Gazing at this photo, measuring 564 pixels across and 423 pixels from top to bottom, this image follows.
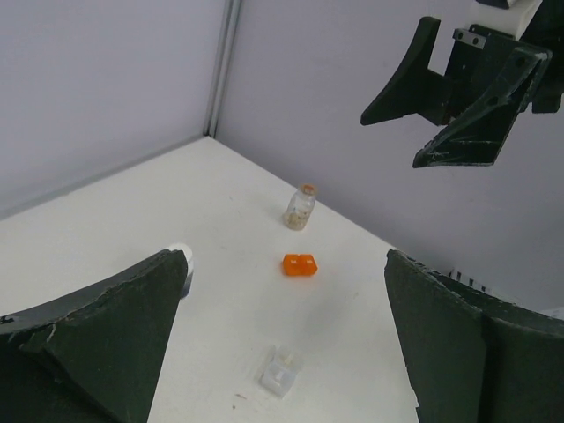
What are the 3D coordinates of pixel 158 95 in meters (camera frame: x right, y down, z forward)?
(-0.266, -0.256, 0.736)

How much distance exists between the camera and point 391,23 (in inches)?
25.63

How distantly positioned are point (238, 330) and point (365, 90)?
0.540 metres

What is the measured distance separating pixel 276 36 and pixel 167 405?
0.733 metres

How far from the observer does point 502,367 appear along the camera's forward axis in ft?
0.220

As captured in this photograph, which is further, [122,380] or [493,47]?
[493,47]

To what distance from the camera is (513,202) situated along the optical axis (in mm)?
684

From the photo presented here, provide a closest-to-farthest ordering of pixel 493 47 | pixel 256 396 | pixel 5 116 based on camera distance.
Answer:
pixel 493 47, pixel 256 396, pixel 5 116

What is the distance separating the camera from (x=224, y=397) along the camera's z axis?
448mm

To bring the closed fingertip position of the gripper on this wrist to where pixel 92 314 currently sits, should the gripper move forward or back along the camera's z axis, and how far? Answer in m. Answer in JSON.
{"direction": "back", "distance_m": 0.068}

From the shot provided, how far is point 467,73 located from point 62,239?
2.006 ft

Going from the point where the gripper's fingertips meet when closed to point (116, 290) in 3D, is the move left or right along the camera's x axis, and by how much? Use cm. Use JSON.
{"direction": "left", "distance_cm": 4.6}

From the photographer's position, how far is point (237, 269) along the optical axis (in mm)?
615

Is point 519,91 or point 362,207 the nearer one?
point 519,91

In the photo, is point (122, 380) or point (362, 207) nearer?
point (122, 380)

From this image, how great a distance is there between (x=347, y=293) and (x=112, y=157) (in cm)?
55.1

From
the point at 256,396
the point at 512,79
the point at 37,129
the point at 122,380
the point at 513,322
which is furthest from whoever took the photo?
the point at 37,129

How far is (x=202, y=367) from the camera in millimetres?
468

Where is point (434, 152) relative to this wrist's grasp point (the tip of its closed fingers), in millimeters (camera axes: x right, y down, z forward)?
(136, -75, 159)

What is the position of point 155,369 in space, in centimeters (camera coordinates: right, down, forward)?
(-4.4, 5.4, 12.0)

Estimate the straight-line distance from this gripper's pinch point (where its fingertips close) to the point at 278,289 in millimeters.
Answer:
470

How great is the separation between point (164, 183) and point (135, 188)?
0.060 metres

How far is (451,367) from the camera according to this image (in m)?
0.088

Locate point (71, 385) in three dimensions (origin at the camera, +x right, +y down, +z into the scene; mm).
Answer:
(-45, 37, 73)

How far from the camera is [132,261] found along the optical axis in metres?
0.564

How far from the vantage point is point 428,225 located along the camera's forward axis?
0.790 meters

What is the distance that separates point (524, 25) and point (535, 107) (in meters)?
0.103
